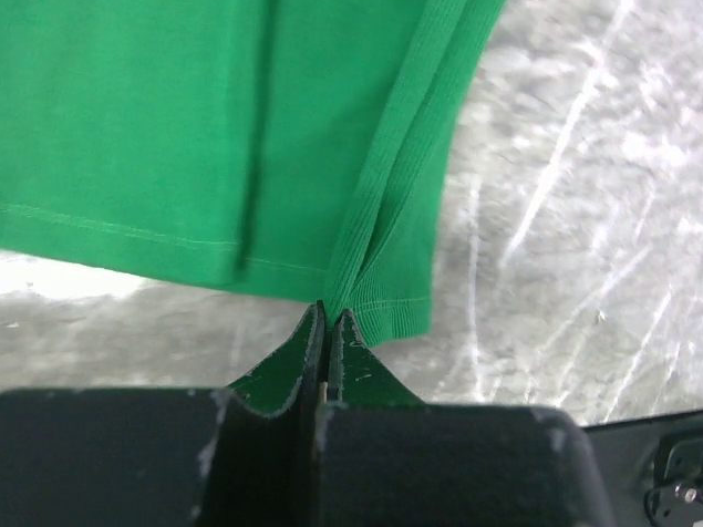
Prompt: Pixel (605,241) and pixel (145,204): which of them is farther from the lens?
A. pixel (145,204) B. pixel (605,241)
Response: B. pixel (605,241)

Prompt: Could you check if pixel (198,97) is closer to the camera than 20 inches?
A. No B. Yes
Response: B. Yes

Prompt: Tell me the distance from the viewpoint to pixel (197,135).
A. 19.7 inches B. 3.9 inches C. 11.5 inches D. 6.7 inches
Response: D. 6.7 inches

Prompt: Is pixel (245,61) more than 10 inches from where the picture was taken?
A. Yes B. No
Response: B. No

Prompt: Estimate the true distance between pixel (197,135) and pixel (145,204).
A. 0.8 inches B. 1.3 inches
Response: B. 1.3 inches

Prompt: Pixel (92,301) — depth?
A. 6.8 inches B. 25.6 inches C. 13.2 inches D. 3.5 inches
Response: A. 6.8 inches

Prompt: Could you estimate how far pixel (223,37) is from the camera?
A. 10.8 inches B. 6.5 inches C. 17.9 inches
Response: B. 6.5 inches

